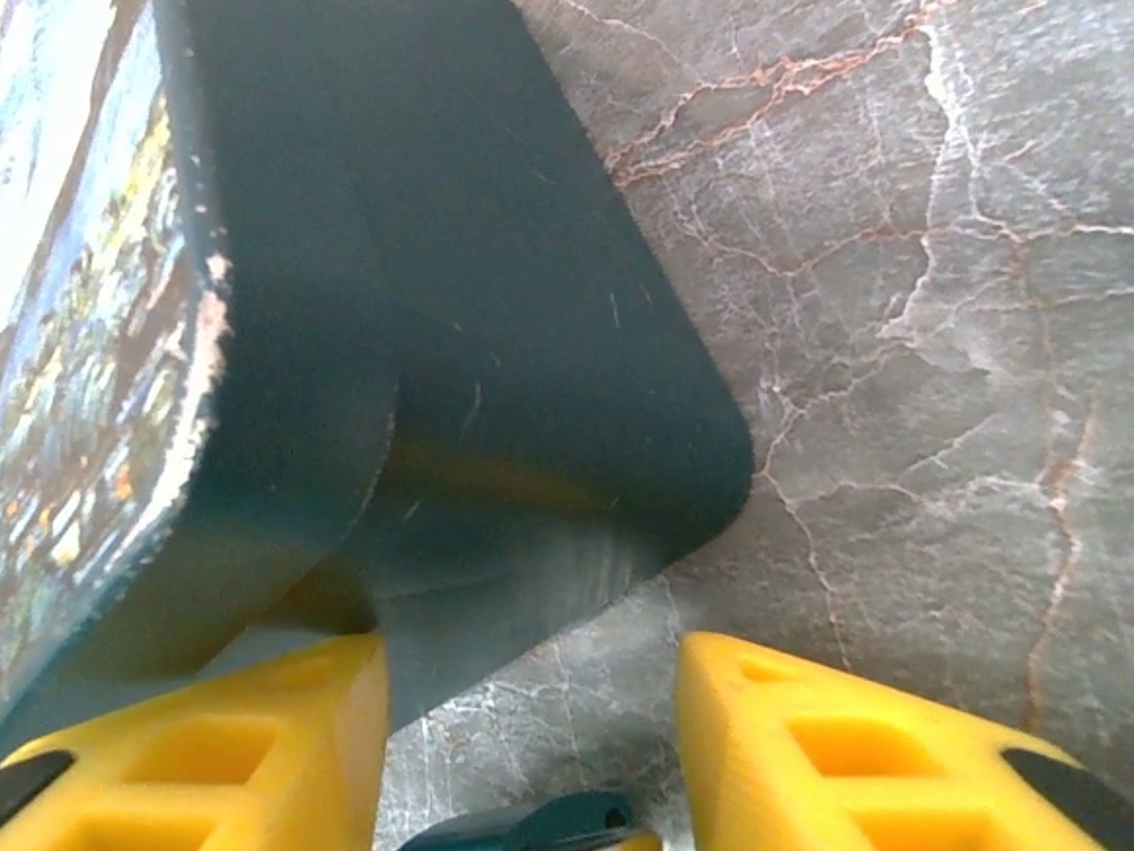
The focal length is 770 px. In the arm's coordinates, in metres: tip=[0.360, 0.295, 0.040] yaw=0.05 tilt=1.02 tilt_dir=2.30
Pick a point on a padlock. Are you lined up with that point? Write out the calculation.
Padlock: pixel (532, 828)
Going straight down, the gripper lands at: (533, 668)
Error right in the picture ≈ -0.002 m
Error up in the picture ≈ -0.019 m
Picture right, in the arm's axes = (cos(yaw), sin(yaw)) = (cos(0.05), sin(0.05)) = (0.999, 0.050)
Picture up, in the arm's axes = (-sin(yaw), cos(yaw)) = (-0.050, 0.999)
Move = error right × picture right + error up × picture up = -0.002 × (0.999, 0.050) + (-0.019) × (-0.050, 0.999) = (-0.001, -0.019) m
New position = tip + move = (0.360, 0.295) + (-0.001, -0.019) = (0.359, 0.276) m
Length of the move = √((-0.001)² + (-0.019)²) = 0.019 m
Lined up (within 0.02 m)? 0.019 < 0.02, so yes
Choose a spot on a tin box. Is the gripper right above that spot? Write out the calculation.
Tin box: pixel (427, 292)
Going straight down, the gripper lands at: (533, 668)
Error right in the picture ≈ 0.021 m (as if seen from straight overhead; perspective puts the point's pixel left of the landing spot)
Error up in the picture ≈ 0.034 m
Picture right, in the arm's axes = (cos(yaw), sin(yaw)) = (cos(0.05), sin(0.05)) = (0.999, 0.050)
Picture up, in the arm's axes = (-sin(yaw), cos(yaw)) = (-0.050, 0.999)
Move = error right × picture right + error up × picture up = 0.021 × (0.999, 0.050) + 0.034 × (-0.050, 0.999) = (0.019, 0.035) m
New position = tip + move = (0.360, 0.295) + (0.019, 0.035) = (0.379, 0.330) m
Length of the move = √(0.019² + 0.035²) = 0.040 m
Lined up (within 0.02 m)? 0.040 ≥ 0.02, so no
